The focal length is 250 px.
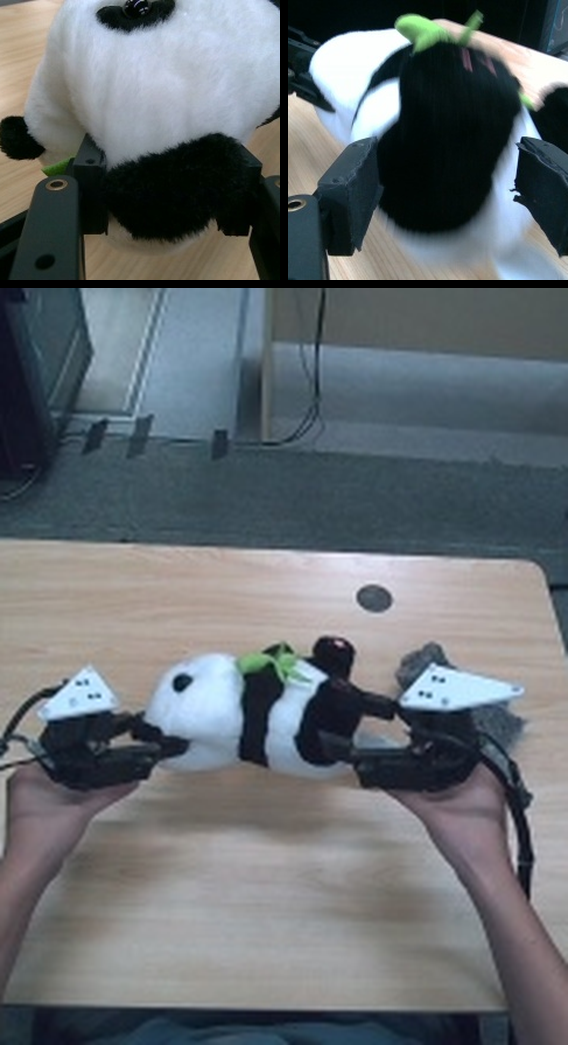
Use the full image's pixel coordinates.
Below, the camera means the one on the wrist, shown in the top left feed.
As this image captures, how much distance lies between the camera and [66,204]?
2.55 inches

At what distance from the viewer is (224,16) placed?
0.270ft

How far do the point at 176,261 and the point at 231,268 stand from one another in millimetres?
41

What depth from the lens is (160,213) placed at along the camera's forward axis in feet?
0.277

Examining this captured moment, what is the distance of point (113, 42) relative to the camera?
85 mm

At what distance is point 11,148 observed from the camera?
0.111 m

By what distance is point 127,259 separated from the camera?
6.72 inches

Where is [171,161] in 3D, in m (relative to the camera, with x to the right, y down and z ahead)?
(0.010, 0.007, 0.085)

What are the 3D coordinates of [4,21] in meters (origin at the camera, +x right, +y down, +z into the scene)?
(-0.188, -0.164, 0.340)

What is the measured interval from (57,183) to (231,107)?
0.060 meters

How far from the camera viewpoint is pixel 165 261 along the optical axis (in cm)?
17.5

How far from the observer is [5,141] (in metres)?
0.110

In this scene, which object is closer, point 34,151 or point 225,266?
point 34,151

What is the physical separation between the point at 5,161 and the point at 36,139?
0.108 metres

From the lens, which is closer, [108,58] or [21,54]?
[108,58]

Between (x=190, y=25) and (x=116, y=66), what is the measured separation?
0.090 feet

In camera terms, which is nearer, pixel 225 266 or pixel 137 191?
pixel 137 191
